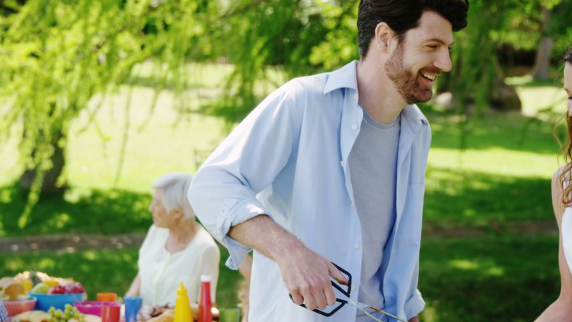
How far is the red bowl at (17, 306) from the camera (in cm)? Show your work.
Edges: (4, 305), (36, 302)
Physical size: about 16.1 cm
Size in the image = sqrt((36 - 4)^2 + (305 - 302)^2) = 32 px
Focal length: about 900 px
Depth = focal length * physical size / size in the image = 900 * 16.1 / 32 = 452.8 cm
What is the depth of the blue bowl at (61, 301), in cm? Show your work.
Edges: (29, 295), (86, 295)
Physical size: about 29.4 cm
Size in the image = 86 - 29 = 57 px
Depth = focal length * physical size / size in the image = 900 * 29.4 / 57 = 464.2 cm
